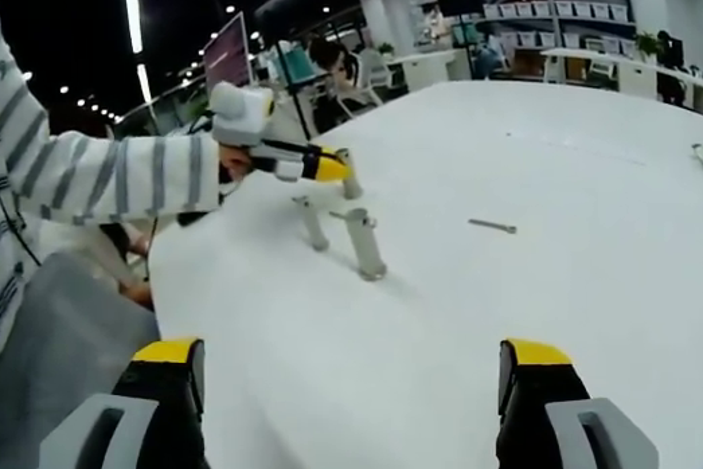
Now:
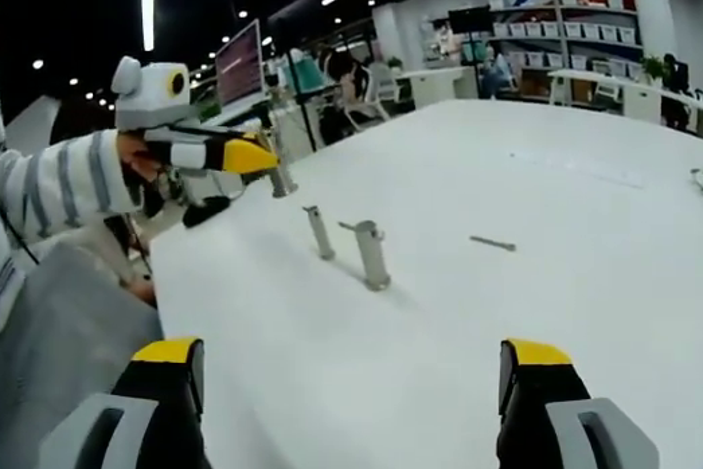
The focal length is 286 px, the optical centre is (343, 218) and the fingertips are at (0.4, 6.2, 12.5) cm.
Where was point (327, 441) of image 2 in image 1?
[330, 439]
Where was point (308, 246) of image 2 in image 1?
[301, 238]
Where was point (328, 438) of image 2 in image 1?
[331, 436]
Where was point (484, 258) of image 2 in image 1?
[483, 242]
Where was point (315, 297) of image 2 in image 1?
[309, 291]
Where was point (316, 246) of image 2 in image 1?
[308, 237]
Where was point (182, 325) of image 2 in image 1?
[180, 327]
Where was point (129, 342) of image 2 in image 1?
[129, 343]
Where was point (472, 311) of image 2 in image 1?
[471, 298]
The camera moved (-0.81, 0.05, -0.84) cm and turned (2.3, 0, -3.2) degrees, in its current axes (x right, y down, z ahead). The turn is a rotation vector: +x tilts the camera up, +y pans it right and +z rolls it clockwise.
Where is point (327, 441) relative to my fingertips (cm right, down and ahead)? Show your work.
Same point in image 1: (330, 439)
Lens distortion: noticeable, but triangulation still works here
Without the rotation = (330, 439) rotated by (-2.3, 0, 3.2) degrees = (317, 457)
Disparity in y = 457 - 441 = 16 px
Pixels from centre = 457 - 218 = 239 px
Depth = (focal length * move down - pixels from centre * move ahead) / disparity = (286 * 0.05 - 239 * (-0.84)) / 16 = (14.3 - (-200.76)) / 16 = 215.06 / 16 = 13.4 cm
Right of the camera ≈ -1.0 cm
Down from the camera ≈ 13.5 cm
Offset = (right, down, depth) - fingertips = (-1.0, 13.5, 13.4) - (0.4, 6.2, 12.5) = (-1.4, 7.3, 0.9) cm
Would the fingertips close on that exact spot? no
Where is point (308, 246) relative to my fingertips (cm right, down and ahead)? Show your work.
Same point in image 1: (301, 238)
Lens distortion: small
Without the rotation = (301, 238) rotated by (-2.3, 0, 3.2) degrees = (299, 247)
Disparity in x = 299 - 308 = -9 px, too small to triangulate
Depth by eye ≈ 35.5 cm
Right of the camera = (x - centre x) * depth / focal length = (308 - 343) * 35.5 / 286 = -4.3 cm
Down from the camera = (y - centre y) * depth / focal length = (246 - 218) * 35.5 / 286 = 3.5 cm
Offset = (right, down, depth) - fingertips = (-4.3, 3.5, 35.5) - (0.4, 6.2, 12.5) = (-4.7, -2.7, 23.0) cm
Would the fingertips close on that exact spot? no
